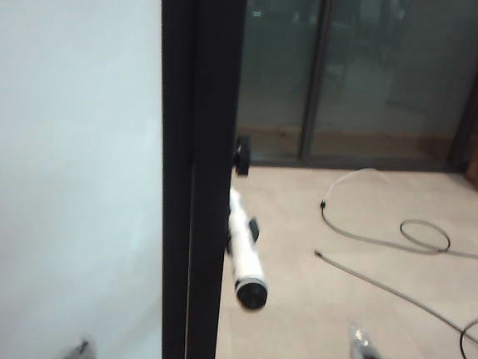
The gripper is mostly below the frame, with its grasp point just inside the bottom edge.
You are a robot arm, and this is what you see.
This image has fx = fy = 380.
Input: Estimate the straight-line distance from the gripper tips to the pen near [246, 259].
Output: about 3.9 inches
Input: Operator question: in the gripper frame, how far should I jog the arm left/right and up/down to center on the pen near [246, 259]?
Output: right: 0.1 inches, down: 1.8 inches
